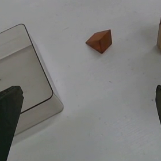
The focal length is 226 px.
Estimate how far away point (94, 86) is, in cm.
37.7
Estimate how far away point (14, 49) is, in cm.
43.1
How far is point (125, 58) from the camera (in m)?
0.394
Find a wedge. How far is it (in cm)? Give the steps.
Pixel: (100, 41)
Edge pixels: (93, 48), (110, 31)
Apparent size = √((110 − 93)² + (48 − 31)²) = 24 px
True size ≈ 4.4 cm
Depth = focal length × true size ÷ apparent size = 226 × 4.4 ÷ 24 = 41.4 cm
